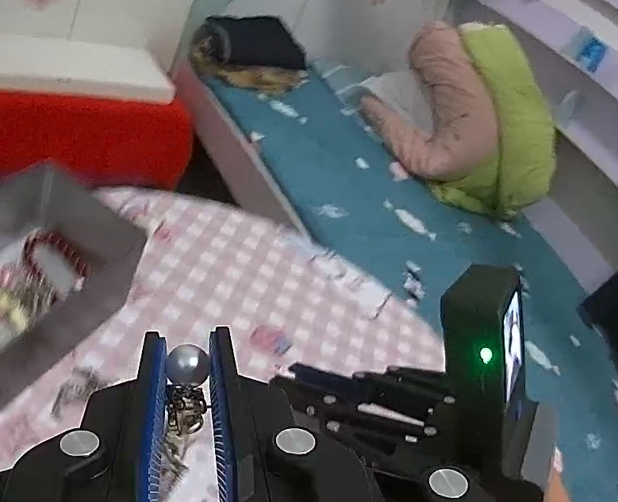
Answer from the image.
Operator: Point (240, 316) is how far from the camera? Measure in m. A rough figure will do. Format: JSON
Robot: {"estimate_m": 0.38}
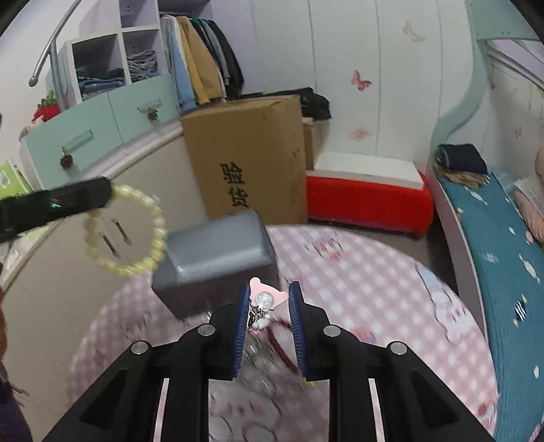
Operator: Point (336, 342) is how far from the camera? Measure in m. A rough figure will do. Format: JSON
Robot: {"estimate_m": 0.07}
